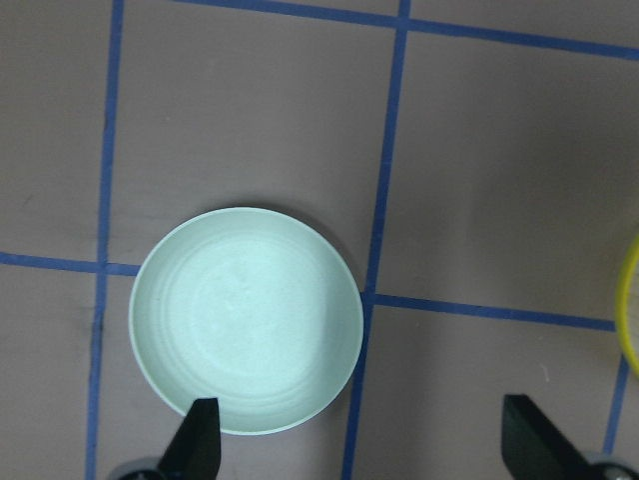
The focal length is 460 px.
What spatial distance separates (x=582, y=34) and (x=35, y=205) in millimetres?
505

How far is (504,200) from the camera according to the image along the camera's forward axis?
413 millimetres

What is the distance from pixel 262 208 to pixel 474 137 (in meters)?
0.198

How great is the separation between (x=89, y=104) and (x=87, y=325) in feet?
0.655

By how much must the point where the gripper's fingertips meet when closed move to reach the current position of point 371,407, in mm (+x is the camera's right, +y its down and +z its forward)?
(33, 100, 274)

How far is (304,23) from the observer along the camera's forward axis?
397 mm

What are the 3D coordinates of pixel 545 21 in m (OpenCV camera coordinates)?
(0.191, -0.187, 0.396)

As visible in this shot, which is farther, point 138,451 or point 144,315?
point 138,451

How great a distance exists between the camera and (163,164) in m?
0.410

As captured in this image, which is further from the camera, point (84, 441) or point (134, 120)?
point (84, 441)

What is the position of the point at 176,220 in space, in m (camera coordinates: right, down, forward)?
(-0.133, -0.017, 0.415)

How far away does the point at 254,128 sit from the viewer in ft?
1.333

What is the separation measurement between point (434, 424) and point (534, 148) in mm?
269

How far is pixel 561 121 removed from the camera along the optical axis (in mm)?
405

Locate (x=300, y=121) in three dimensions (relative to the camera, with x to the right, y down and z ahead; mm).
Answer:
(-21, -103, 406)

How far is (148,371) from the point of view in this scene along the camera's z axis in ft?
1.328

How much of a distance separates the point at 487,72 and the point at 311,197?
0.188 meters

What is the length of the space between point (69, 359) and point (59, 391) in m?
0.033

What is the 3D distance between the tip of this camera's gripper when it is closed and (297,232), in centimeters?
25.0

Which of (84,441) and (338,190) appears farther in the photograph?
(84,441)

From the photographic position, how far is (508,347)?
0.427 metres

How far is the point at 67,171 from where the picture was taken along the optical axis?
16.19 inches

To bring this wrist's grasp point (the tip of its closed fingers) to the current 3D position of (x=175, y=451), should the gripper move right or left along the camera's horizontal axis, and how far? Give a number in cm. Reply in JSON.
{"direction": "left", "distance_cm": 4.9}

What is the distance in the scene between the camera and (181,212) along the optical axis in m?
0.415

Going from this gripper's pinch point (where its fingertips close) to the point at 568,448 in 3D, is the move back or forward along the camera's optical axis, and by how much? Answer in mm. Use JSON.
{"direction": "back", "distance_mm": 46}
